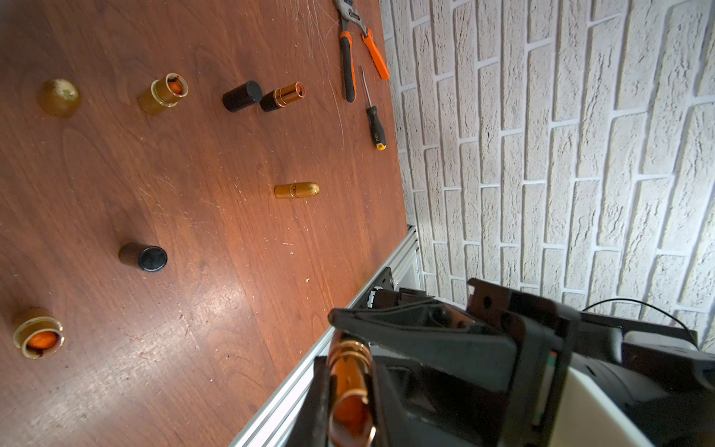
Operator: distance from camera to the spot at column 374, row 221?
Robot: I'd say 58.3 cm.
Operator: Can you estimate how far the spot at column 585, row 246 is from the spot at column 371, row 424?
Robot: Straight line: 74.0 cm.
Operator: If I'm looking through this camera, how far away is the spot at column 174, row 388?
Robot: Its depth is about 25.6 cm.
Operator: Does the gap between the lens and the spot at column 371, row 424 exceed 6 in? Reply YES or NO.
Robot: NO.
